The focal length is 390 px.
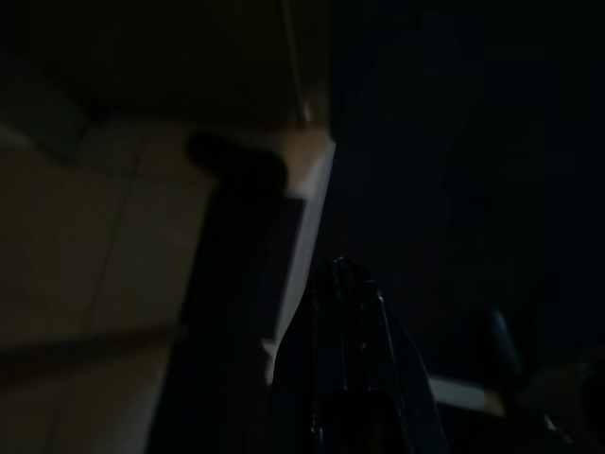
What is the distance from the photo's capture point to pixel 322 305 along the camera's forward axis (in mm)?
81

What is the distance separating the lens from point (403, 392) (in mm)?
65

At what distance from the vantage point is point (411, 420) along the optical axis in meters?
0.062

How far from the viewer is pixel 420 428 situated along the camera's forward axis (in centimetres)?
6.1

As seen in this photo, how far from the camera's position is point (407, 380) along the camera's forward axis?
0.220 feet

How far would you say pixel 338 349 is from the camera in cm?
7.1
